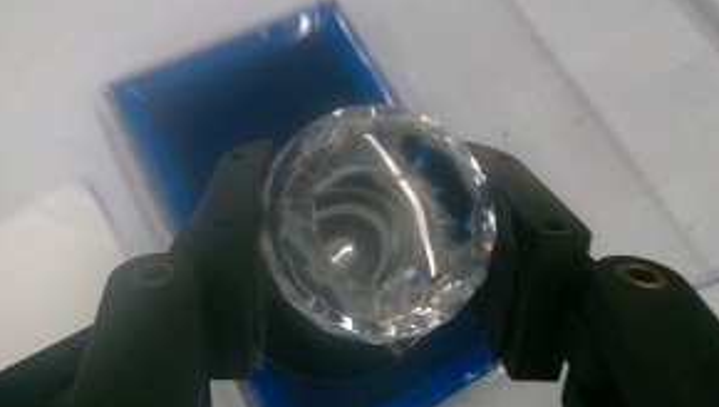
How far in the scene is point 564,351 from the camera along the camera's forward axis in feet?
0.274

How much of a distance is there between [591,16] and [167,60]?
6.80 inches

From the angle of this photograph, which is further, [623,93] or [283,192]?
[623,93]

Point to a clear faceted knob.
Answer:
(375, 222)

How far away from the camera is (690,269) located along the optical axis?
198 millimetres

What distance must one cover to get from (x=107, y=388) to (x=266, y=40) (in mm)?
148

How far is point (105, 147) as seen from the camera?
17.7 cm

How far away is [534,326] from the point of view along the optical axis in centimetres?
8.4

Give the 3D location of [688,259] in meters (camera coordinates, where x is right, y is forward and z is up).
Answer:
(0.115, 0.198, -0.019)

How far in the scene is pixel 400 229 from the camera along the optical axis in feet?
0.299

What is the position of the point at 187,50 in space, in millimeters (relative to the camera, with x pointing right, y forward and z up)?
(-64, 192, 57)

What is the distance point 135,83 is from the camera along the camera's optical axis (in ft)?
0.554

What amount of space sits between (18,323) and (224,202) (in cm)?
11.3

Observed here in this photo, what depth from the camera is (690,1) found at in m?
0.238

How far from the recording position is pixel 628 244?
0.645 feet

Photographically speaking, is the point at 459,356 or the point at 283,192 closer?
the point at 283,192

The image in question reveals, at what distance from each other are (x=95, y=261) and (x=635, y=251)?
18.2 cm
